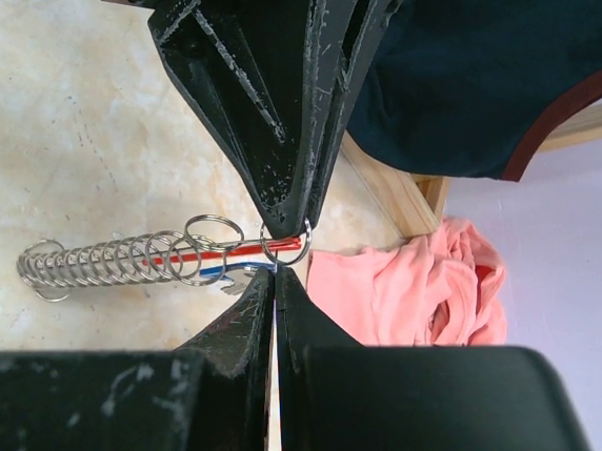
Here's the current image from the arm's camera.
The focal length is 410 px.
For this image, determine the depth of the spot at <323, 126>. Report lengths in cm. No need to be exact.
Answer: 13cm
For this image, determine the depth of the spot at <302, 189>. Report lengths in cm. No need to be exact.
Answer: 14cm
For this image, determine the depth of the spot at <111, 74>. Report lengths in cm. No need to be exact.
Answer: 29cm
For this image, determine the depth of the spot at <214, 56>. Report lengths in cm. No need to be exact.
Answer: 14cm
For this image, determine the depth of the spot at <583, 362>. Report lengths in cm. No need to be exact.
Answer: 54cm
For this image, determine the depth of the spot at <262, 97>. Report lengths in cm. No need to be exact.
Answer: 13cm
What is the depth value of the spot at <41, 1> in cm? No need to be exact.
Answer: 26cm
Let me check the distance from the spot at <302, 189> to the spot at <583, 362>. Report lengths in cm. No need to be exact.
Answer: 57cm
